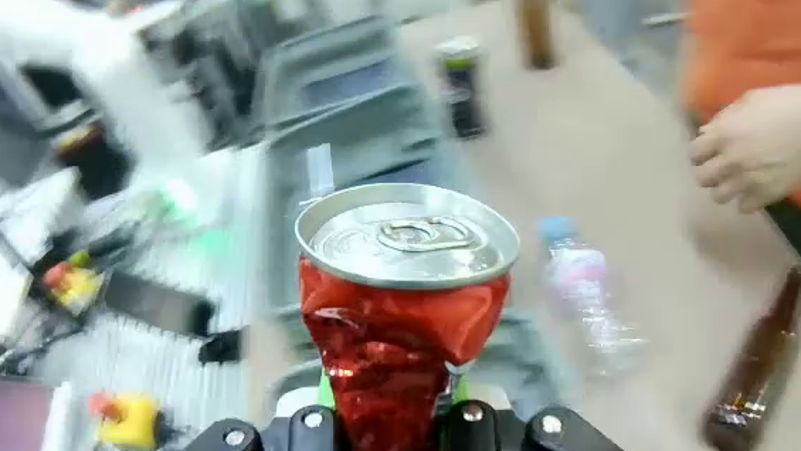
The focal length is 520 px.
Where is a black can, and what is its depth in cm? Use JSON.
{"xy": [458, 54], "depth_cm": 60.3}
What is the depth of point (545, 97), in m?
0.706
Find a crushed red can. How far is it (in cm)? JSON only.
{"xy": [404, 263], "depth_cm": 9.8}
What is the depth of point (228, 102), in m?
2.507
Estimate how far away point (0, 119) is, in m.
2.813
